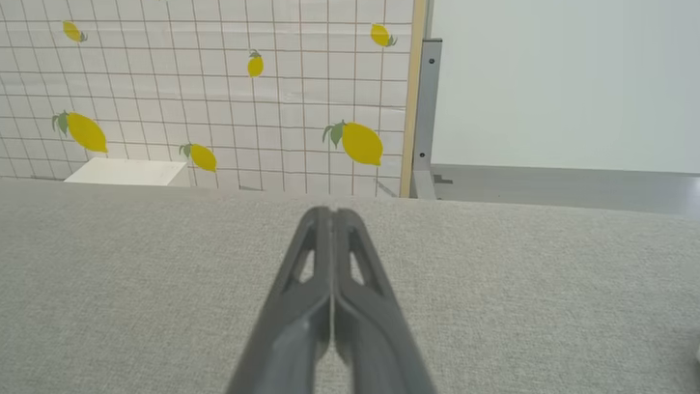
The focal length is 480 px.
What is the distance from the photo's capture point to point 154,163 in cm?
101.4

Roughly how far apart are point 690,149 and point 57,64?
4.464 feet

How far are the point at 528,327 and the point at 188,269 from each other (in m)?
0.233

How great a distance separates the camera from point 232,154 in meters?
0.993

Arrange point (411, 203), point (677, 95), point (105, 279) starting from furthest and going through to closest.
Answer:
point (677, 95) > point (411, 203) > point (105, 279)

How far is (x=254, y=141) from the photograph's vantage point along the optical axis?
975mm

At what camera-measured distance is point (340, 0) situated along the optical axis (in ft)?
2.707

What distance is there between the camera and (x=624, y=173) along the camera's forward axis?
3.802 ft

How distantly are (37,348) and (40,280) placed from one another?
2.78 inches

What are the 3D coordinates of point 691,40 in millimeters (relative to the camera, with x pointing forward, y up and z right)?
(968, 311, 677)

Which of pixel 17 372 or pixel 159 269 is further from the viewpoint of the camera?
pixel 159 269

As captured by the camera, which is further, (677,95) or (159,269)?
(677,95)

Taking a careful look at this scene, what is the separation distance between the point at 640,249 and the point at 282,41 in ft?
2.209

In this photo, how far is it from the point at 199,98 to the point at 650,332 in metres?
0.840

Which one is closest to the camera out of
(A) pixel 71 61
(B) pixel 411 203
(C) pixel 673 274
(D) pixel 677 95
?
(C) pixel 673 274

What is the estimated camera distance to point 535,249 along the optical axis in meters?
0.390

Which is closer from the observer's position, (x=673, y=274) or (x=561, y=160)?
(x=673, y=274)

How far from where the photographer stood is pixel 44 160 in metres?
1.043

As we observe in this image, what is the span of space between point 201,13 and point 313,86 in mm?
246

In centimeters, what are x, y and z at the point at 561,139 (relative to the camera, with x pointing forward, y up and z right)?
(109.7, 12.9, 47.2)

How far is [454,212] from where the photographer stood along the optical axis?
0.444m

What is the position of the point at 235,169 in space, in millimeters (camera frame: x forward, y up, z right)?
(1011, 58, -244)

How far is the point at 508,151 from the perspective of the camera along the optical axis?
1119mm
